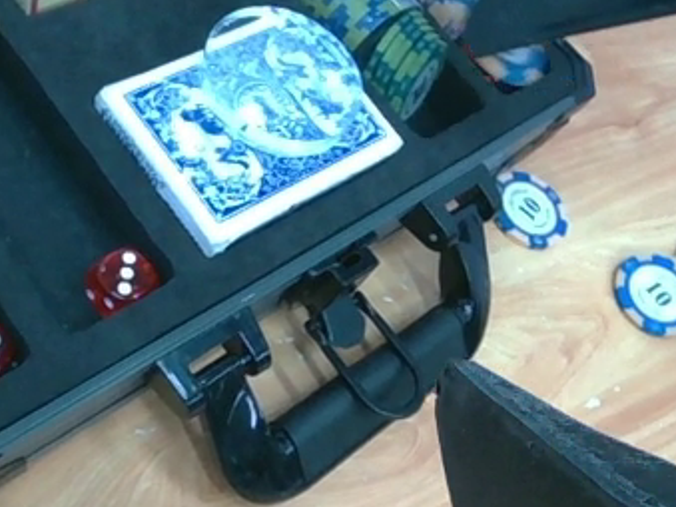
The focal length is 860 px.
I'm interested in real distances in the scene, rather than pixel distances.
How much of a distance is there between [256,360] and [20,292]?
74 mm

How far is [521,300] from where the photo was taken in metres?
0.39

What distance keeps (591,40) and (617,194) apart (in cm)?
10.1

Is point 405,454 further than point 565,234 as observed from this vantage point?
No

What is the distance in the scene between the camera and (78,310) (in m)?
0.26

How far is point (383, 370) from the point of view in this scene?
1.016ft

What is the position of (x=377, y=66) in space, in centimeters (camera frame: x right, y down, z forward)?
(1.3, -7.0, 33.1)

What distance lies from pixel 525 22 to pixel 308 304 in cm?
11.5

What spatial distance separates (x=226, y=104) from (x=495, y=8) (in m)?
0.09

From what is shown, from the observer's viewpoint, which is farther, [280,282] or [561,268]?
[561,268]

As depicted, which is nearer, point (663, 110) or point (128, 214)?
point (128, 214)

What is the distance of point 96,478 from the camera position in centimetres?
27.2

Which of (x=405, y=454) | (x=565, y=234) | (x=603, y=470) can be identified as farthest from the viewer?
(x=565, y=234)

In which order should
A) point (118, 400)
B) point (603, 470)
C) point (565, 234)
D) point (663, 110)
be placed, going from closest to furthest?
1. point (603, 470)
2. point (118, 400)
3. point (565, 234)
4. point (663, 110)

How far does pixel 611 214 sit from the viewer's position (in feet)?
1.43

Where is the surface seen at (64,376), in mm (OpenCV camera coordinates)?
(-76, 34, 231)

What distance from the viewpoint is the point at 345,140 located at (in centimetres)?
30.5

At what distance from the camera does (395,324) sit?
351mm

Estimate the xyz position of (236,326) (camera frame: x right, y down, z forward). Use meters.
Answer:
(-0.032, 0.022, 0.262)

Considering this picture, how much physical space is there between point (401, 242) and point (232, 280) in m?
0.12

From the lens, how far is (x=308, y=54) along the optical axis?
0.31 m

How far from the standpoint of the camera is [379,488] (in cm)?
31.4

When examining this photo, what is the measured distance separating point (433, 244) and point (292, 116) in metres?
0.07
